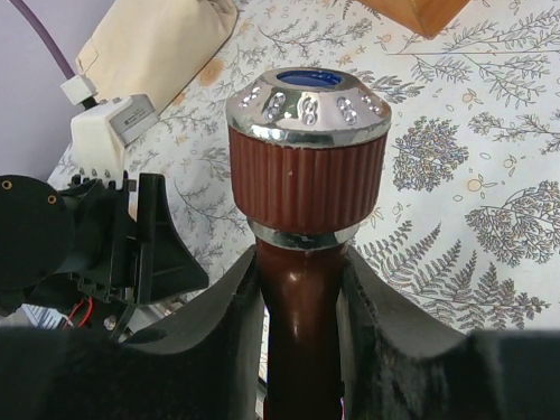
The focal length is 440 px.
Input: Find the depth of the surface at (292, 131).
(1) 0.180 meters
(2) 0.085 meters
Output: 2
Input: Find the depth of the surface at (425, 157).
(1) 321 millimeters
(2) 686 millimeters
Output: 1
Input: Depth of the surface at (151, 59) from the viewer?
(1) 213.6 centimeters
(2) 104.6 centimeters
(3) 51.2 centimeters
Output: 3
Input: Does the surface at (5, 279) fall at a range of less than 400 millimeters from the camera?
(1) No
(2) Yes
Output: 2
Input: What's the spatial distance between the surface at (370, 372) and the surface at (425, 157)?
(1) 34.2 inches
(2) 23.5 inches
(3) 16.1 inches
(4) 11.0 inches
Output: 4
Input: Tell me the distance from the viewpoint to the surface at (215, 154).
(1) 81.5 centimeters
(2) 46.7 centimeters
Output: 2
